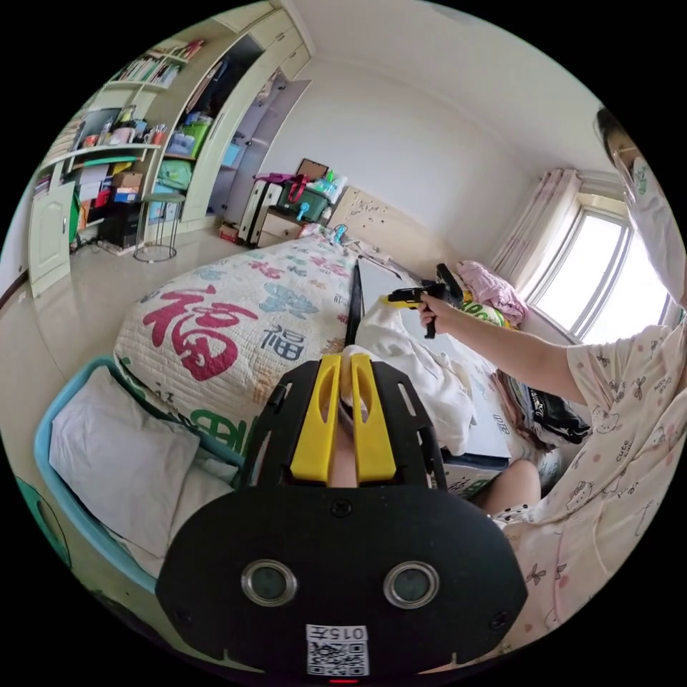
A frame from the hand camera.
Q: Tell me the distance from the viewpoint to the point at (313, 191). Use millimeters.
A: About 2014 millimeters
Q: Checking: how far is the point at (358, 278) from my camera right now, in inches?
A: About 46.0 inches
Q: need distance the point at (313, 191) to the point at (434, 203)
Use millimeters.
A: About 1701 millimeters
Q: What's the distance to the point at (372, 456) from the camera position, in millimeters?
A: About 66 millimeters
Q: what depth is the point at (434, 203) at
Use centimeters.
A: About 226.6 centimeters
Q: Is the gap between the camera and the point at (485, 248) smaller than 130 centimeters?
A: Nope
